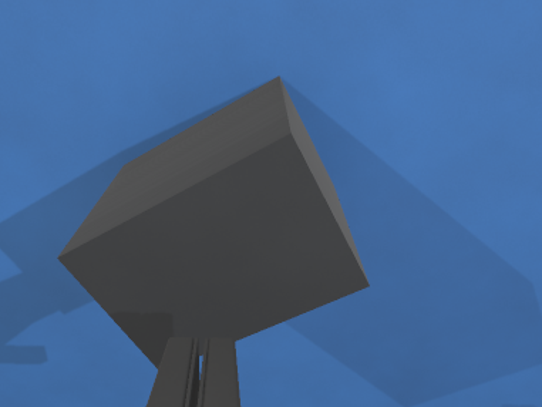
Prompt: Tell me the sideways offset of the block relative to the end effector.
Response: right by 0.4 centimeters

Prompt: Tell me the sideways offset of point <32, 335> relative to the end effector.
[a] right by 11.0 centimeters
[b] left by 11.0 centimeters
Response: b

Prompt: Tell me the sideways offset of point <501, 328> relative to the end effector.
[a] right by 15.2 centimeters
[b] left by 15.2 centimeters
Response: a

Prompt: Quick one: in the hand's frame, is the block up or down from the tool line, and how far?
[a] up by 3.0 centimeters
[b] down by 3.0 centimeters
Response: a

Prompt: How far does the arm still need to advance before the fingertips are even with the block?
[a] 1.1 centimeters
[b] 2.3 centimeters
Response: b

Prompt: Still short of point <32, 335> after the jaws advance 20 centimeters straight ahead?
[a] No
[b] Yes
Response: a

